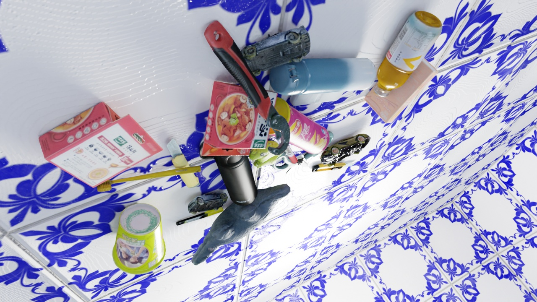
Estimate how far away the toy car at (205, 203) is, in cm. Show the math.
Endpoints: (187, 206), (228, 198)
Actual span ≈ 9.6 cm
Span in pixels = √((228 − 187)² + (206 − 198)²) = 42 px
Focal length ≈ 380 px
Depth = focal length × actual span ÷ span in pixels = 380 × 9.6 ÷ 42 = 86.9 cm
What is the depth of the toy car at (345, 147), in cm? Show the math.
Endpoints: (320, 159), (370, 137)
Actual span ≈ 15.0 cm
Span in pixels = √((370 − 320)² + (159 − 137)²) = 55 px
Depth = focal length × actual span ÷ span in pixels = 380 × 15.0 ÷ 55 = 103.6 cm
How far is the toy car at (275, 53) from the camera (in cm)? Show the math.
Endpoints: (245, 60), (309, 38)
Actual span ≈ 10.7 cm
Span in pixels = √((309 − 245)² + (60 − 38)²) = 68 px
Depth = focal length × actual span ÷ span in pixels = 380 × 10.7 ÷ 68 = 59.8 cm
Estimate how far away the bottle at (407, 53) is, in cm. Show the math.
Endpoints: (432, 14), (378, 95)
Actual span ≈ 20.0 cm
Span in pixels = √((432 − 378)² + (95 − 14)²) = 97 px
Depth = focal length × actual span ÷ span in pixels = 380 × 20.0 ÷ 97 = 78.4 cm
